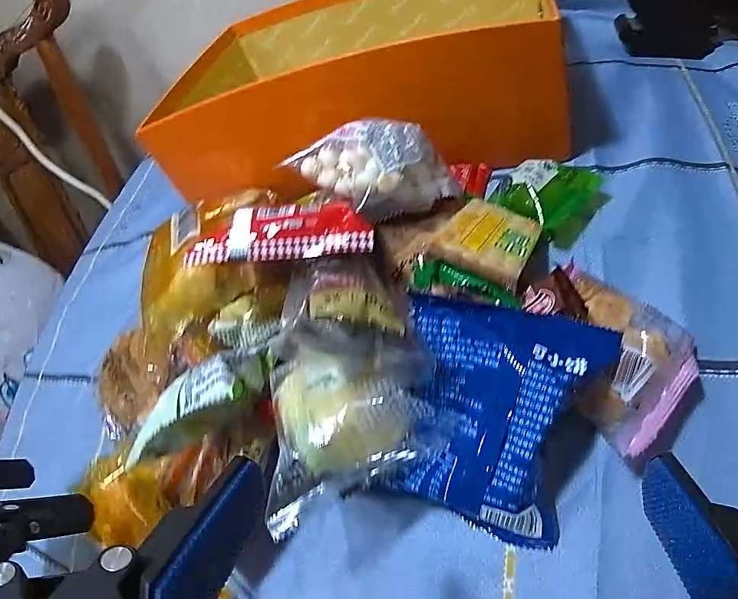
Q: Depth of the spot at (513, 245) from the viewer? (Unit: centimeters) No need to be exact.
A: Close to 24 cm.
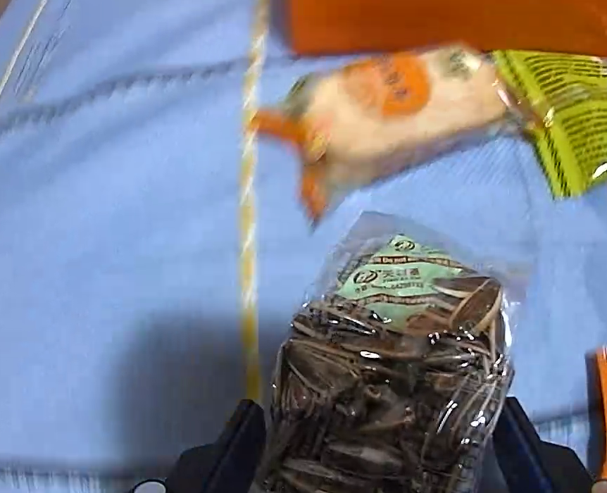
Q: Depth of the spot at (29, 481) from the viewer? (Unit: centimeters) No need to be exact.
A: Close to 13 cm.
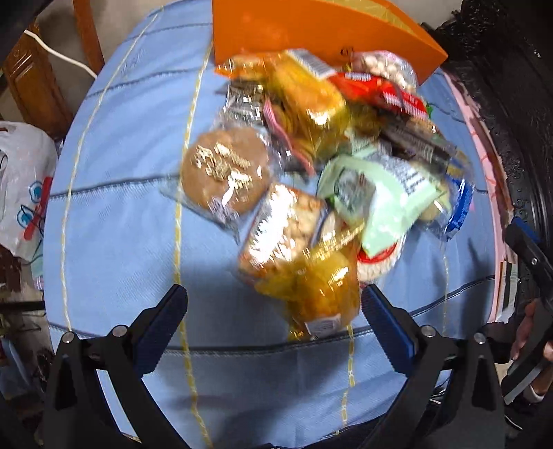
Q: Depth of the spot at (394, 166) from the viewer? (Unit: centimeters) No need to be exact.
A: Close to 15 cm.
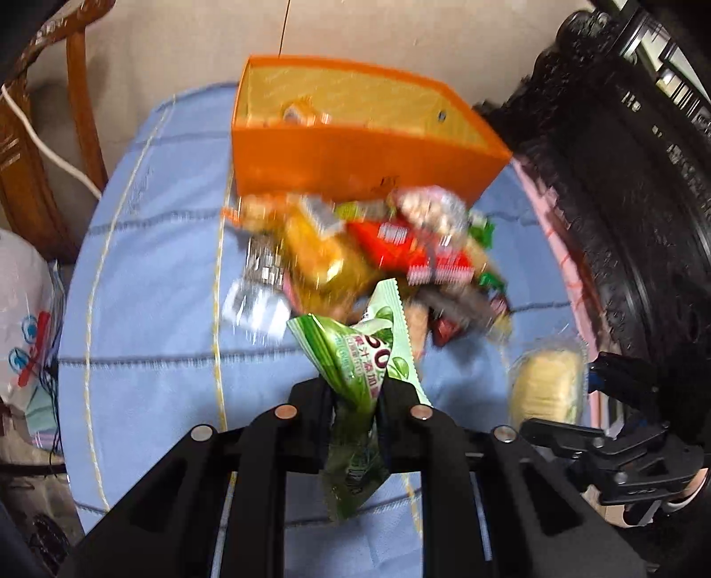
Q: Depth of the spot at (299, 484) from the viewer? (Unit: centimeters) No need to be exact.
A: Close to 19 cm.
